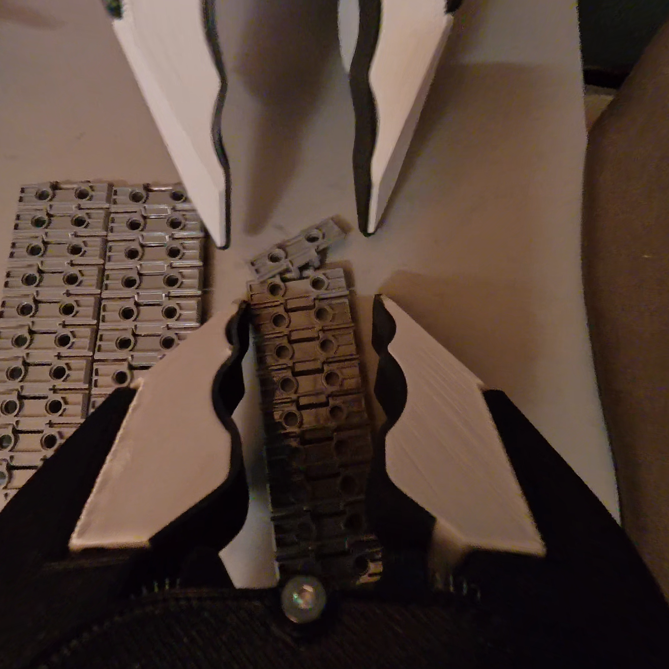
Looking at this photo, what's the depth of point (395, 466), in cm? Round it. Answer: 7 centimetres, roughly.
